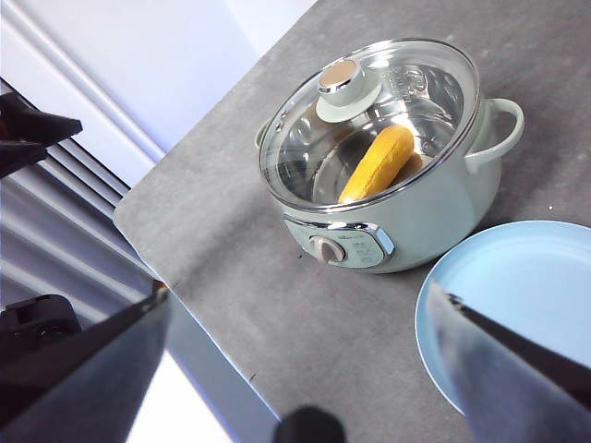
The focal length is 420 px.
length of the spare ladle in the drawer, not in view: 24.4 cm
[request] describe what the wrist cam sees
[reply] A pale green electric pot with a clear glass lid sits on a gray tabletop, with a long yellow item inside it. A light blue plate is to the right, and dark blurry gripper parts show along the bottom edge.
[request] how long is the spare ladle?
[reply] The spare ladle is 24.4 cm long.
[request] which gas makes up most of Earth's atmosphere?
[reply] Nitrogen
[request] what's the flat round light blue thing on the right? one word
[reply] Plate
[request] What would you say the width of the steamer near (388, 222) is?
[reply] Probably around 9.6 in.
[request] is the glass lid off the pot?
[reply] No, it's on.
